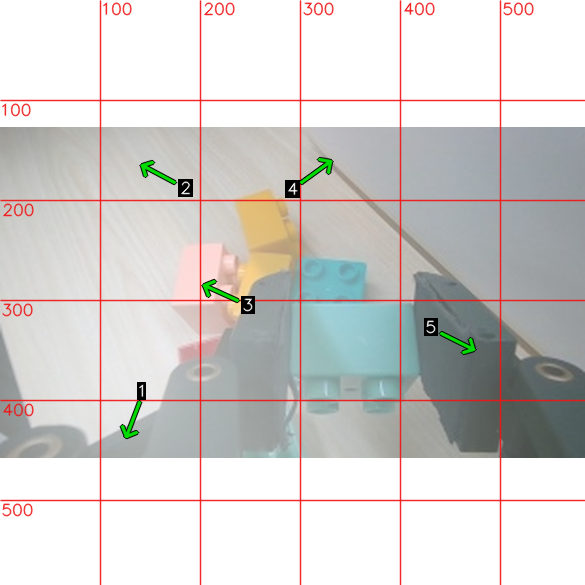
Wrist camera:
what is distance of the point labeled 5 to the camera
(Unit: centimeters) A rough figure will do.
6

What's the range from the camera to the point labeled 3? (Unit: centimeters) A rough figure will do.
18

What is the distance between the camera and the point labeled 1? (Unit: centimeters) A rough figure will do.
6

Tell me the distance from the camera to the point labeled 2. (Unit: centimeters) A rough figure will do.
27

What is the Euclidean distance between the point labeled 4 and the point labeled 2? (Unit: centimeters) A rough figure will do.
12

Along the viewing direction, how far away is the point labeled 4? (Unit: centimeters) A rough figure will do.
24

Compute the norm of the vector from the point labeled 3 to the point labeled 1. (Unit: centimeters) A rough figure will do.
12

